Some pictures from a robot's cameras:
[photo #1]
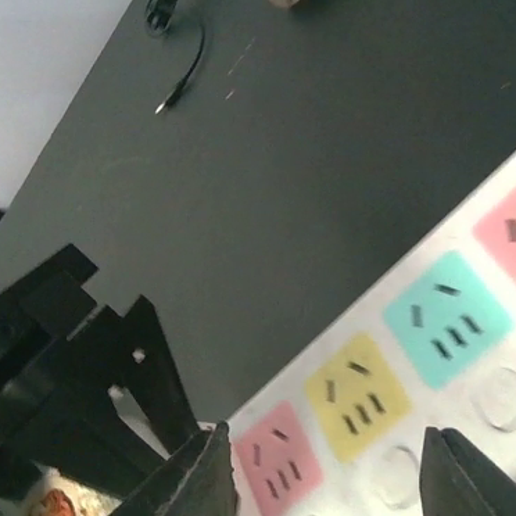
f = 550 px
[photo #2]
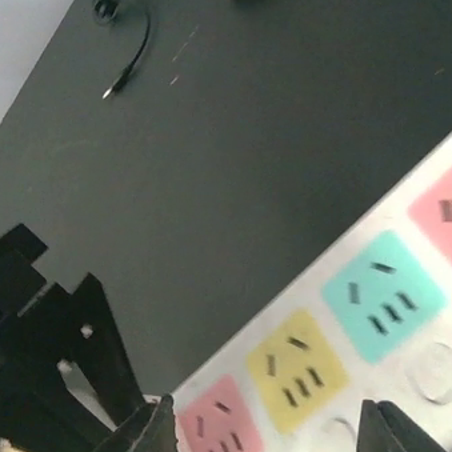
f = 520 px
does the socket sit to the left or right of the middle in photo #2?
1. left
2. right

2

